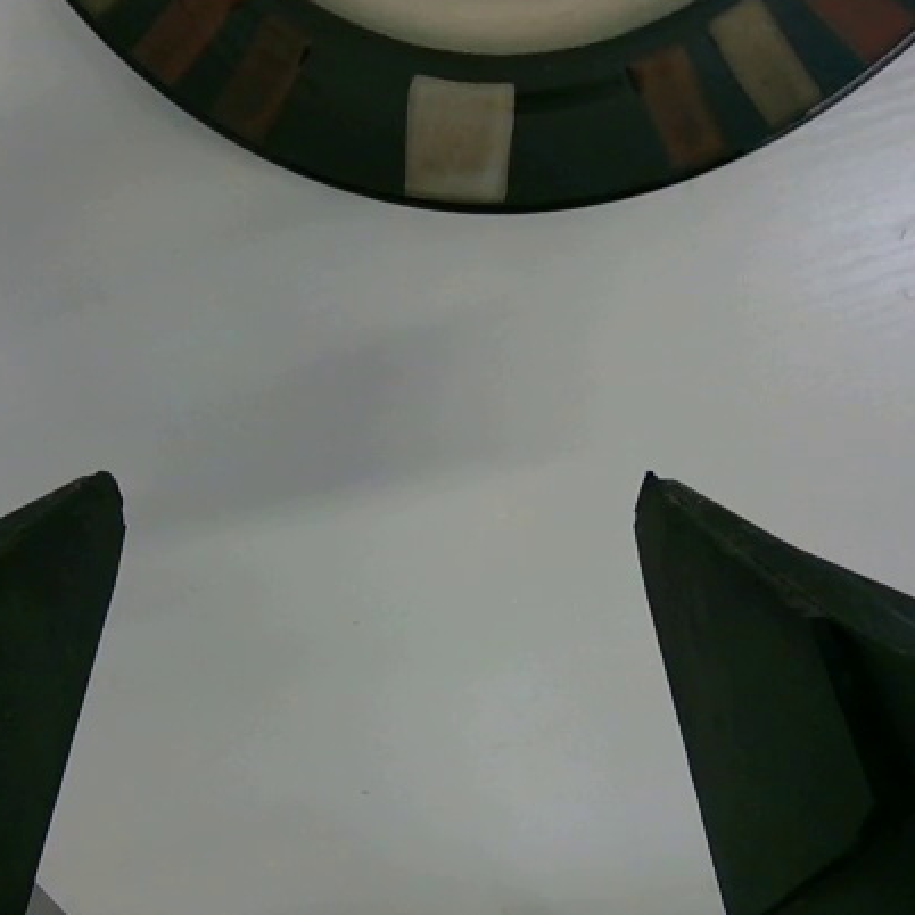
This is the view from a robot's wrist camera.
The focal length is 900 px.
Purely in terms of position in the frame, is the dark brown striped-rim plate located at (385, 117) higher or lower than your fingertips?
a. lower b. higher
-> b
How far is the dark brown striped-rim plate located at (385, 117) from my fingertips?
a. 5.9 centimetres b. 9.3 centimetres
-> b
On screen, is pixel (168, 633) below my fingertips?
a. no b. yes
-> b
